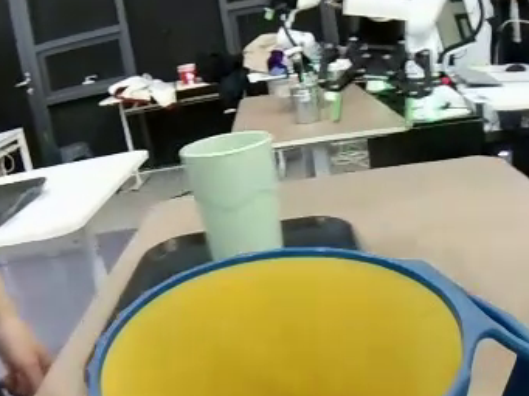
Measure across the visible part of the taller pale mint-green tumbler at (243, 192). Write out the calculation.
Real span ≈ 7.5 cm
Edges: (197, 201), (276, 186)
Span in pixels = √((276 - 197)² + (201 - 186)²) = 80 px
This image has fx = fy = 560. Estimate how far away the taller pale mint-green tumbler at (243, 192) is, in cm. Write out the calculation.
Distance = focal length × real span / span in pixels = 560 × 7.5 / 80 = 52.5 cm
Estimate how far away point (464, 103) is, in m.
1.836
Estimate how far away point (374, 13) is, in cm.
61.2
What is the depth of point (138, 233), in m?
0.791
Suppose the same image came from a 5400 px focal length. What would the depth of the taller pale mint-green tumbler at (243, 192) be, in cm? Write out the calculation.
Distance = focal length × real span / span in pixels = 5400 × 7.5 / 80 = 506.2 cm
